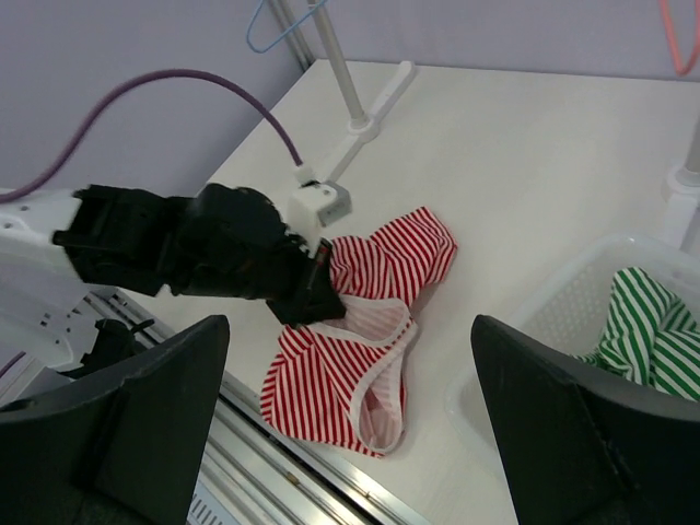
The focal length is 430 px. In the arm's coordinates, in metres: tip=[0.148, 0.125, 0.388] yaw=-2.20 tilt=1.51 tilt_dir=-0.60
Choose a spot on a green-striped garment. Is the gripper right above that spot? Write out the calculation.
Green-striped garment: pixel (650, 341)
Going straight down, the gripper lands at: (482, 491)
Gap right in the picture ≈ 0.166 m
Gap up in the picture ≈ 0.083 m
Picture right, in the arm's axes = (cos(yaw), sin(yaw)) = (cos(-2.20), sin(-2.20)) = (-0.589, -0.808)
Picture up, in the arm's axes = (-sin(yaw), cos(yaw)) = (0.808, -0.589)
Move = gap right * picture right + gap up * picture up = 0.166 * (-0.589, -0.808) + 0.083 * (0.808, -0.589) = (-0.031, -0.183) m
Goal = tip + move = (0.148, 0.125) + (-0.031, -0.183) = (0.117, -0.058) m
Length of the move = sqrt((-0.031)^2 + (-0.183)^2) = 0.186 m
Lined up (within 0.02 m)? 0.186 >= 0.02, so no
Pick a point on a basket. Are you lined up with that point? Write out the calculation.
Basket: pixel (564, 314)
Going straight down, the gripper lands at: (482, 491)
Gap right in the picture ≈ 0.117 m
Gap up in the picture ≈ 0.147 m
Picture right, in the arm's axes = (cos(yaw), sin(yaw)) = (cos(-2.20), sin(-2.20)) = (-0.589, -0.808)
Picture up, in the arm's axes = (-sin(yaw), cos(yaw)) = (0.808, -0.589)
Move = gap right * picture right + gap up * picture up = 0.117 * (-0.589, -0.808) + 0.147 * (0.808, -0.589) = (0.050, -0.181) m
Goal = tip + move = (0.148, 0.125) + (0.050, -0.181) = (0.198, -0.056) m
Length of the move = sqrt(0.050^2 + (-0.181)^2) = 0.188 m
Lined up (within 0.02 m)? 0.188 >= 0.02, so no
